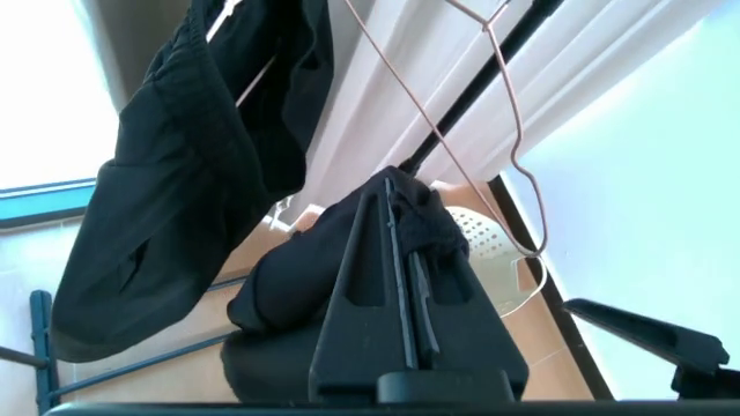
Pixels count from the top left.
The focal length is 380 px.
Measured from the camera, the spot at (561, 328) is 155.9 cm away.
Measured from the camera, the spot at (500, 104) is 103.4 cm away.
Measured from the camera, the spot at (713, 288) is 106.8 cm away.
Measured from the camera, the spot at (560, 210) is 145.2 cm away.
Measured from the camera, the spot at (140, 391) is 99.7 cm away.
Measured from the camera, the spot at (587, 349) is 148.3 cm away.
